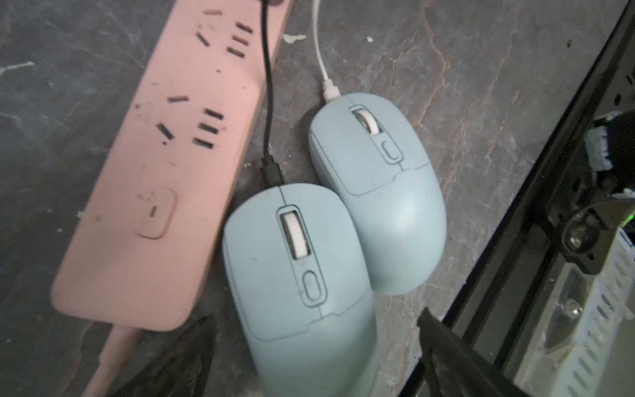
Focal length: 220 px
(1) To pick up the light blue wireless mouse @ [369, 156], how wide is it across? In millimetres, please. Roughly is fine.
Solution: 50 millimetres
(2) How long is the light blue wireless mouse @ [369, 156] at its longest point? In millimetres, please. Roughly is fine.
Solution: 101 millimetres
(3) which is deeper the black plug @ [272, 174] or the smaller wireless mouse @ [292, 250]
Solution: the black plug
(4) Out of the light blue wireless mouse @ [369, 156] and the pink power strip @ [135, 265], which is closer in?
Solution: the pink power strip
